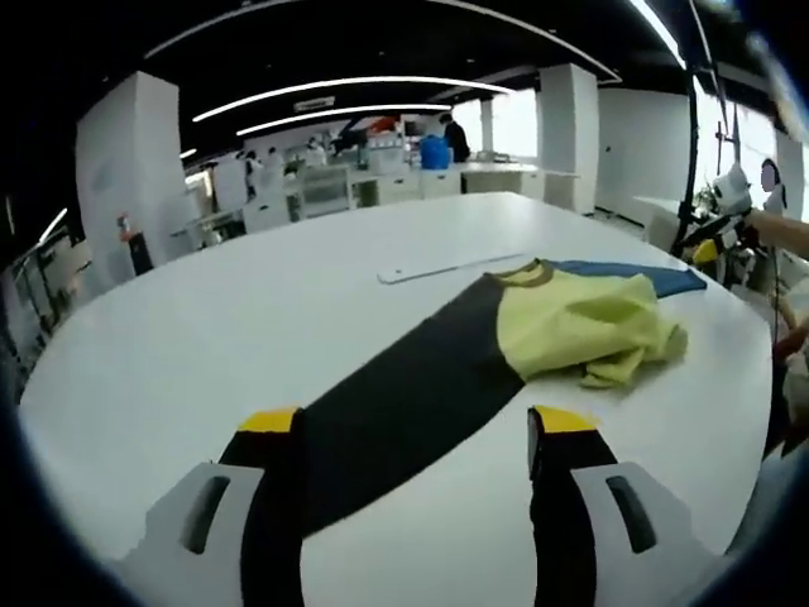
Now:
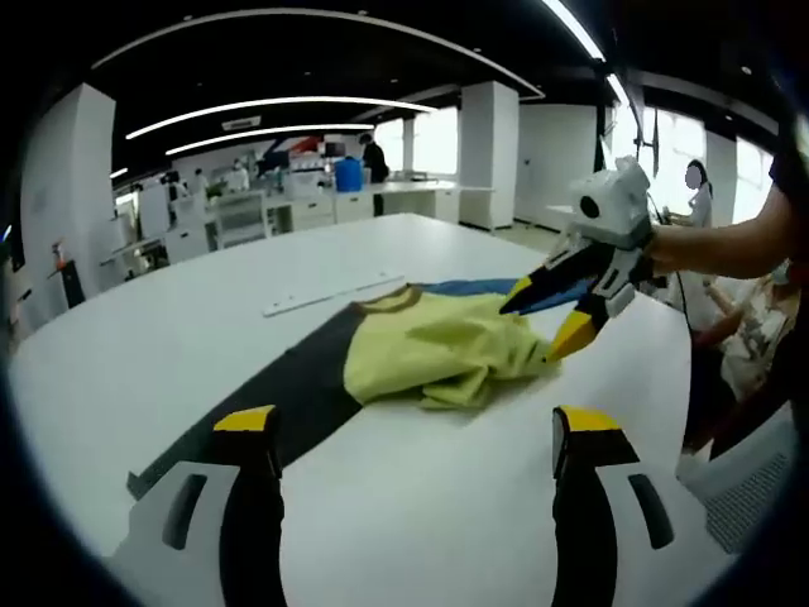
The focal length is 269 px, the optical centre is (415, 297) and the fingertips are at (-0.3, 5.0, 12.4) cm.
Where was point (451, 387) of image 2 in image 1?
[613, 365]
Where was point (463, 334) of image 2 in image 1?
[619, 312]
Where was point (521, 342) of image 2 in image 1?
[664, 324]
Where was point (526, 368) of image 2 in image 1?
[665, 351]
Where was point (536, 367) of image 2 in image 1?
[671, 351]
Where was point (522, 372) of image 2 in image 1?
[662, 355]
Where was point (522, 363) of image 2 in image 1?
[664, 346]
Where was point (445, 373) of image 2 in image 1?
[609, 350]
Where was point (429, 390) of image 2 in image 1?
[592, 367]
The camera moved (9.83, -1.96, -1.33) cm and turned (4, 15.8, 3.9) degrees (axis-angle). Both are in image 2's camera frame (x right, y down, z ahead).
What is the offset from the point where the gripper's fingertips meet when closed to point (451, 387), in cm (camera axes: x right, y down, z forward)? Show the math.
Same point in image 1: (613, 365)
Lens distortion: too large to triangulate
Estimated depth ≈ 25.2 cm
Right of the camera ≈ 3.6 cm
Down from the camera ≈ 8.8 cm
From the fingertips = (right, down, depth) - fingertips = (3.6, 8.8, 25.2) - (-0.3, 5.0, 12.4) = (3.9, 3.8, 12.8) cm
Would the fingertips close on that exact spot? no
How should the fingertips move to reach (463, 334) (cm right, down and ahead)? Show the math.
Same point in image 1: (619, 312)
Lens distortion: too large to triangulate
Estimated depth ≈ 28.0 cm
Right of the camera = (x - centre x) × depth / focal length = (463 - 415) × 28.0 / 269 = 5.0 cm
Down from the camera = (y - centre y) × depth / focal length = (334 - 297) × 28.0 / 269 = 3.9 cm
From the fingertips = (right, down, depth) - fingertips = (5.0, 3.9, 28.0) - (-0.3, 5.0, 12.4) = (5.3, -1.1, 15.6) cm
Would the fingertips close on that exact spot? no
